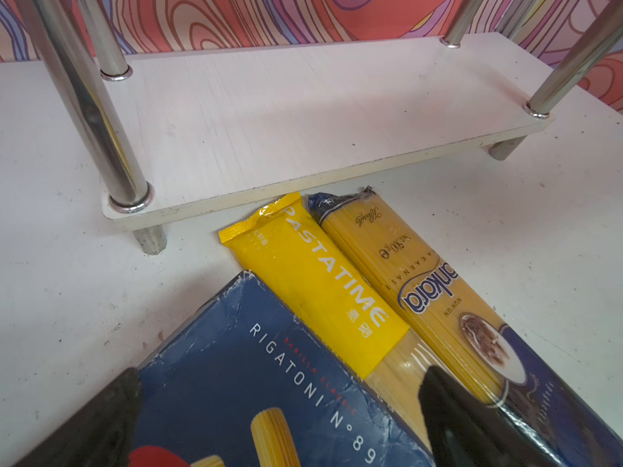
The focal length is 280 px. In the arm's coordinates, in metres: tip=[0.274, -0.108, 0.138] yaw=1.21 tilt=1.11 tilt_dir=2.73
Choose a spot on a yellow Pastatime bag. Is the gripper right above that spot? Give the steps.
Yellow Pastatime bag: pixel (281, 246)
Where the gripper would land: (263, 410)
Gap right in the image: about 0.016 m
Gap up in the image: about 0.117 m
Image right, in the arm's axes = (cos(yaw), sin(yaw)) = (cos(1.21), sin(1.21)) = (0.353, 0.936)
Image up, in the arm's axes = (-sin(yaw), cos(yaw)) = (-0.936, 0.353)
Move = gap right * image right + gap up * image up = 0.016 * (0.353, 0.936) + 0.117 * (-0.936, 0.353) = (-0.104, 0.056) m
New position = tip + move = (0.274, -0.108) + (-0.104, 0.056) = (0.170, -0.052) m
Length of the move = sqrt((-0.104)^2 + 0.056^2) = 0.118 m
Lined up (within 0.02 m)? 0.118 >= 0.02, so no
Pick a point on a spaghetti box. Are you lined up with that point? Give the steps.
Spaghetti box: pixel (256, 407)
Where the gripper would land: (263, 410)
Gap right in the image: about -0.004 m
Gap up in the image: about 0.001 m
Image right, in the arm's axes = (cos(yaw), sin(yaw)) = (cos(1.21), sin(1.21)) = (0.353, 0.936)
Image up, in the arm's axes = (-sin(yaw), cos(yaw)) = (-0.936, 0.353)
Move = gap right * image right + gap up * image up = -0.004 * (0.353, 0.936) + 0.001 * (-0.936, 0.353) = (-0.002, -0.003) m
New position = tip + move = (0.274, -0.108) + (-0.002, -0.003) = (0.272, -0.111) m
Length of the move = sqrt((-0.002)^2 + (-0.003)^2) = 0.004 m
Lined up (within 0.02 m)? 0.004 < 0.02, so yes
